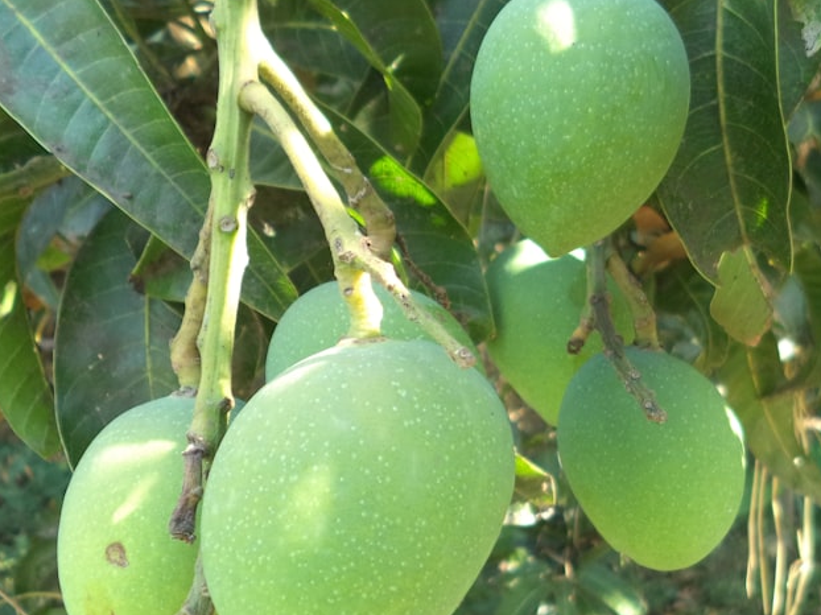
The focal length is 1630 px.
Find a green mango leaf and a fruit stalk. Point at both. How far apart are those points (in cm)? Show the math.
Green mango leaf: pixel (81, 89), depth ≈ 49.1 cm
Fruit stalk: pixel (346, 232), depth ≈ 42.3 cm
Gap in the image plane ≈ 10.2 cm
Depth gap = 49.1 - 42.3 = 6.8 cm
Distance = √(gap in the image plane² + depth gap²) = √(10.2² + 6.8²) = 12.3 cm
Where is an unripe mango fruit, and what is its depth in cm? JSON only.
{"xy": [354, 511], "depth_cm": 40.0}
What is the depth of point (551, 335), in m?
0.604
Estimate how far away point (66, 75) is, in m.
0.494
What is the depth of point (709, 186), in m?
0.508
